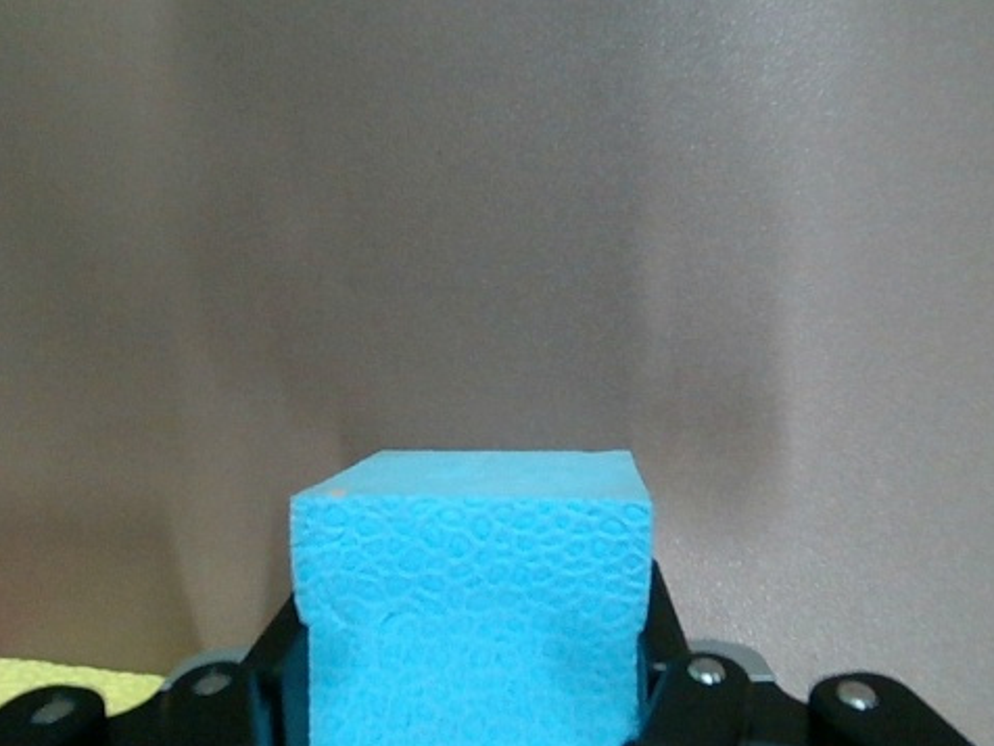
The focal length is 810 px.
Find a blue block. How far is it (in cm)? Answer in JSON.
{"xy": [475, 581], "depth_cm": 12.8}
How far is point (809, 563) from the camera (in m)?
0.18
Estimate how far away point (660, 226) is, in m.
0.19
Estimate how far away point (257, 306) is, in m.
0.20
